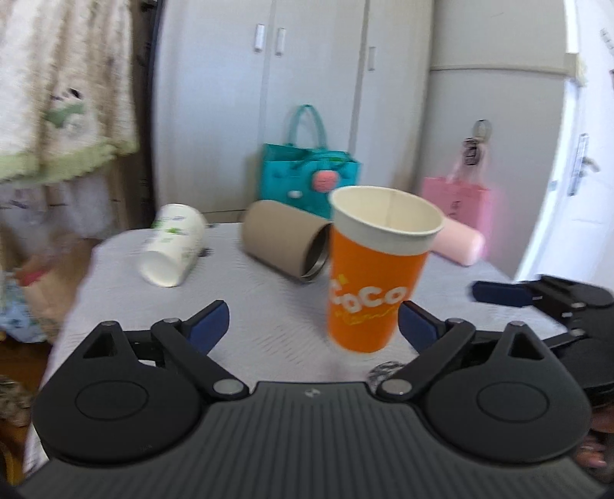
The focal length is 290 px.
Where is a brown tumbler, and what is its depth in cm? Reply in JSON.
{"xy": [286, 241], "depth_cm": 29.9}
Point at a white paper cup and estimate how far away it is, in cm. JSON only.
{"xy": [172, 245], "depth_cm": 26.7}
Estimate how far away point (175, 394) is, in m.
0.053
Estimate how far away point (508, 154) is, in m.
0.728
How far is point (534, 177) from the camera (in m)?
0.643
